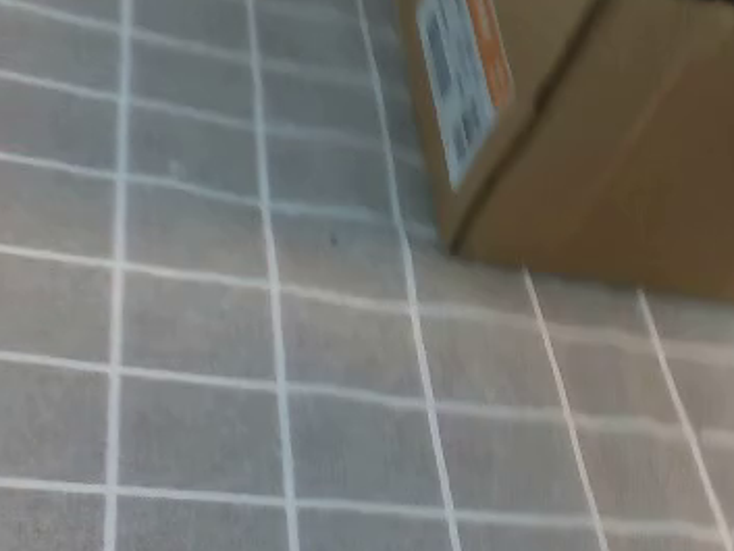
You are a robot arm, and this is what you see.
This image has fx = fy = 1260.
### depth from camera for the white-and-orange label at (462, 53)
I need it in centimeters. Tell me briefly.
From the lens, the white-and-orange label at (462, 53) is about 44.2 cm away.

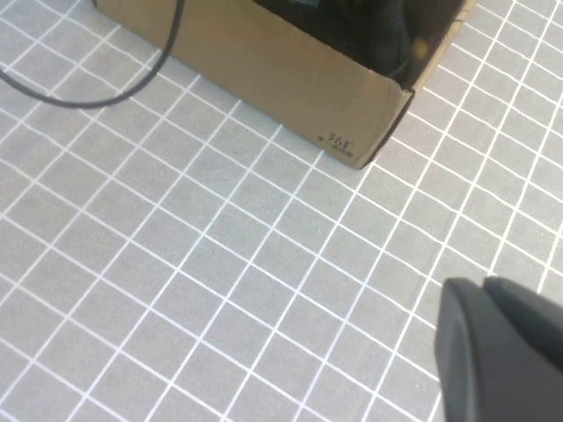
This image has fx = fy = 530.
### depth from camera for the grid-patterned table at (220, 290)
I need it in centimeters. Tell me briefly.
From the lens, the grid-patterned table at (220, 290) is about 44.1 cm away.

